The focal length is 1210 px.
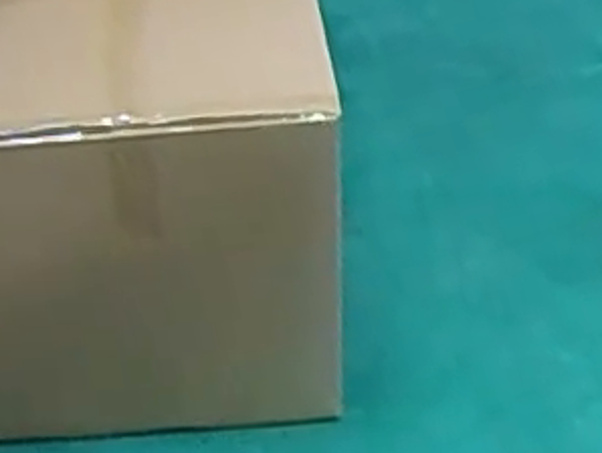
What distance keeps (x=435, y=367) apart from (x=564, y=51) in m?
0.72

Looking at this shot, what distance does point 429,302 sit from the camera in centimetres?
147.9

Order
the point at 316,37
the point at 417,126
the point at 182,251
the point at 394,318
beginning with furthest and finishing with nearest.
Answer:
the point at 417,126 → the point at 394,318 → the point at 316,37 → the point at 182,251

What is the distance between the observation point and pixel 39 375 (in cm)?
123.4

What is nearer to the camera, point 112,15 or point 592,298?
point 112,15

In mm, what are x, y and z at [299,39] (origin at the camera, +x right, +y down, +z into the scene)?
(-1, -199, 1287)

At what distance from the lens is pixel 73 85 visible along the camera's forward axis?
1291 mm

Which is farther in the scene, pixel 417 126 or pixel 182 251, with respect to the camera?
pixel 417 126

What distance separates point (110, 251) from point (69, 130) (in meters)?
0.13

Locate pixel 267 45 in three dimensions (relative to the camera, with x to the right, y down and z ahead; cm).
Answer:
(-3.6, -19.4, 129.7)

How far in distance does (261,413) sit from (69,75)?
0.42 meters

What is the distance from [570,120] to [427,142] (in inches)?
8.25

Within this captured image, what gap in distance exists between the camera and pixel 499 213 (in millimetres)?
1620

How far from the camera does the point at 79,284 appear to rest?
1.18 metres

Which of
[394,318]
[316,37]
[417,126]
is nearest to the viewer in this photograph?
[316,37]

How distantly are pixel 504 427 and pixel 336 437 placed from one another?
0.18 metres

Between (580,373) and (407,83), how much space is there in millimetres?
677

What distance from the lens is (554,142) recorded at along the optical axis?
1743mm

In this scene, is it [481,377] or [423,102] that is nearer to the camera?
[481,377]

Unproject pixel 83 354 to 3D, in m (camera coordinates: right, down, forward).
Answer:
(-0.216, 0.127, 1.209)

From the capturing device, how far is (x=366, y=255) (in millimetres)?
1541

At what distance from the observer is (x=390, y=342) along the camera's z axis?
56.54 inches

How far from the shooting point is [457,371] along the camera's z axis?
1.41 metres
